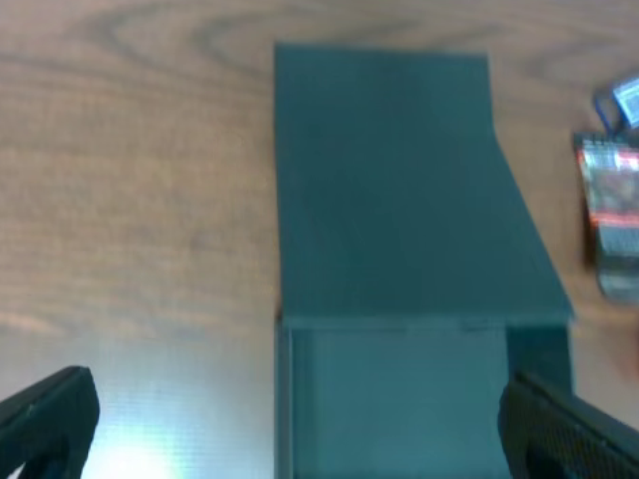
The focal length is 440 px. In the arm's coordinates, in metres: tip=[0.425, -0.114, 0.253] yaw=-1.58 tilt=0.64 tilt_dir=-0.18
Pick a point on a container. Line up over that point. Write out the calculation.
Container: pixel (402, 235)
Spot straight below the gripper: (249, 333)
Error right in the picture ~ 0.105 m
Error up in the picture ~ 0.073 m
Picture right, in the arm's axes = (cos(yaw), sin(yaw)) = (cos(-1.58), sin(-1.58)) = (-0.009, -1.000)
Picture up, in the arm's axes = (-sin(yaw), cos(yaw)) = (1.000, -0.009)
Move = error right * picture right + error up * picture up = 0.105 * (-0.009, -1.000) + 0.073 * (1.000, -0.009) = (0.072, -0.106) m
Goal = tip + move = (0.425, -0.114) + (0.072, -0.106) = (0.497, -0.220) m
Distance to move = sqrt(0.072**2 + (-0.106)**2) = 0.128 m
Lined up before moving (within 0.02 m)? 0.128 >= 0.02, so no
